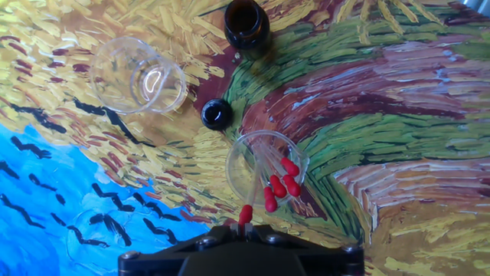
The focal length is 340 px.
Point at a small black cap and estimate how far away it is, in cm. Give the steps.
Location: (217, 114)
Edges: (201, 114), (232, 114)
Size in the image = 232 - 201 = 31 px
Real size ~ 4.2 cm
Depth = focal length * real size / size in the image = 340 * 4.2 / 31 = 46.1 cm
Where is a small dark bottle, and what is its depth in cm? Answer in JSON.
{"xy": [247, 26], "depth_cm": 39.0}
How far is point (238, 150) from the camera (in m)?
0.484
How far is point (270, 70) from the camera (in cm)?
48.0
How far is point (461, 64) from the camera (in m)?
0.453
